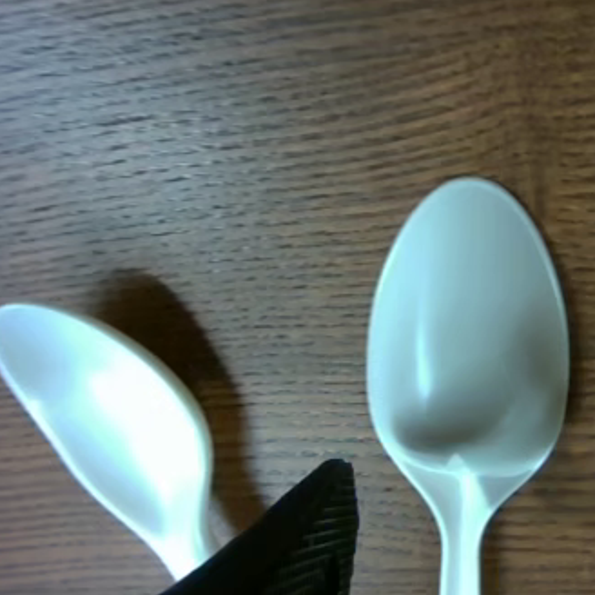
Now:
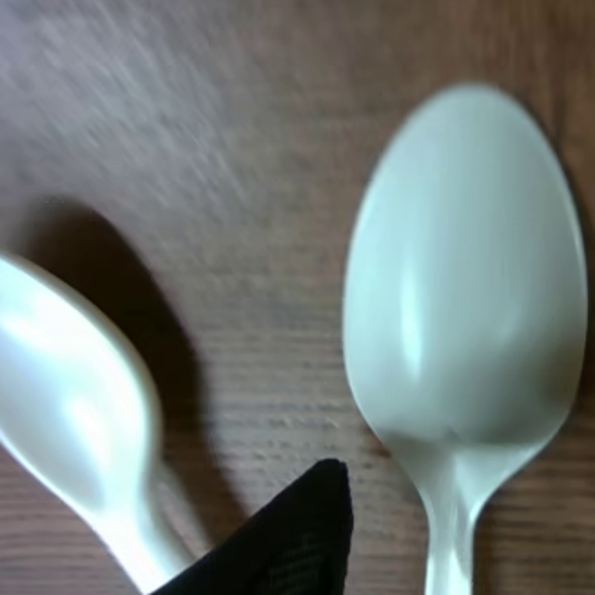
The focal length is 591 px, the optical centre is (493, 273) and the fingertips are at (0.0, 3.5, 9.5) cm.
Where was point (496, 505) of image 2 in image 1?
[499, 522]
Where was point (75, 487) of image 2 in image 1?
[140, 516]
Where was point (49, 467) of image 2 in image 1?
[117, 498]
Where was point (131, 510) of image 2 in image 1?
[188, 536]
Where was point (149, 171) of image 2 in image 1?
[204, 248]
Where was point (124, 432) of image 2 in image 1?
[182, 467]
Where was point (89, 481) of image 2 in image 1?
[152, 511]
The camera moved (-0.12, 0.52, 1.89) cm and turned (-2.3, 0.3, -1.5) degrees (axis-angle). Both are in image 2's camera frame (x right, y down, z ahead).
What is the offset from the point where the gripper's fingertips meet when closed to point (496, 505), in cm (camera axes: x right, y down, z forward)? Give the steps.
In image 1: (499, 522)
Lens distortion: small
With the camera's turn undone = (499, 522) rotated by (2.3, -0.3, 1.5) degrees = (490, 495)
Parallax in y = 495 - 505 = -10 px
Pixels from centre = 495 - 273 = 222 px
Depth = (focal length * move down - pixels from centre * move ahead) / parallax = (591 * 0.52 - 222 * 1.89) / (-10) = (307.32 - 419.58) / (-10) = -112.26 / (-10) = 11.2 cm
Right of the camera = (x - centre x) * depth / focal length = (496 - 493) * 11.2 / 591 = 0.1 cm
Down from the camera = (y - centre y) * depth / focal length = (505 - 273) * 11.2 / 591 = 4.4 cm
From the fingertips = (right, down, depth) - fingertips = (0.1, 4.4, 11.2) - (0.0, 3.5, 9.5) = (0.1, 0.9, 1.7) cm
Would the fingertips close on that exact spot? maybe
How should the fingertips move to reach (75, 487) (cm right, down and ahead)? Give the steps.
In image 1: (140, 516)
Lens distortion: small
With the camera's turn undone = (140, 516) rotated by (2.3, -0.3, 1.5) degrees = (135, 480)
Parallax in x = 135 - 75 = 60 px
Pixels from centre = 135 - 493 = -358 px
Depth = (focal length * move right - pixels from centre * move ahead) / parallax = (591 * (-0.12) - (-358) * 1.89) / 60 = (-70.92 - (-676.62)) / 60 = 605.7 / 60 = 10.1 cm
Right of the camera: about -7.3 cm
Down from the camera: about 3.7 cm
From the fingertips = (right, down, depth) - fingertips = (-7.3, 3.7, 10.1) - (0.0, 3.5, 9.5) = (-7.3, 0.2, 0.6) cm
Would the fingertips close on that exact spot? no
